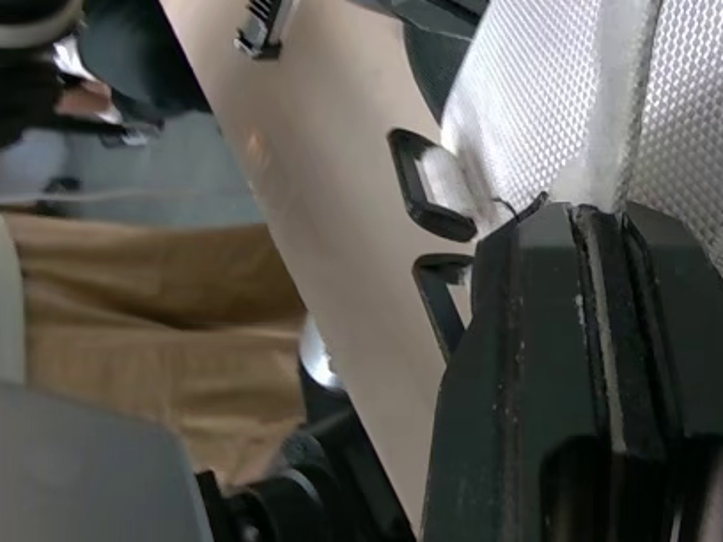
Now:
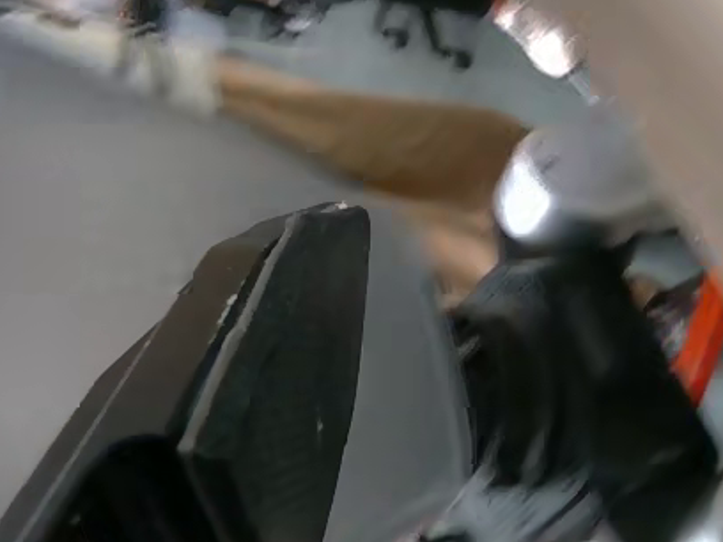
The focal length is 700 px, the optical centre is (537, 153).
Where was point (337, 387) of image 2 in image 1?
on the gripper
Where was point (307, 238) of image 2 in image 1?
on the gripper
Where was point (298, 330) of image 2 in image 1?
on the gripper
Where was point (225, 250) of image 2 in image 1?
on the gripper
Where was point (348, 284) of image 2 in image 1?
on the gripper
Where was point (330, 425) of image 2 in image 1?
on the gripper
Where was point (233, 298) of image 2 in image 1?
on the gripper
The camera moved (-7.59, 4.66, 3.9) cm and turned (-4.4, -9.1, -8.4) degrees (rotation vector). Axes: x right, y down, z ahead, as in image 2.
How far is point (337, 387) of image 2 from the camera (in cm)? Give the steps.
In image 1: it moves with the camera, so can't triangulate
Depth ~ 8.5 cm
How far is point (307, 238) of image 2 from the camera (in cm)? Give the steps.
In image 1: it moves with the camera, so can't triangulate
Depth ~ 8.1 cm
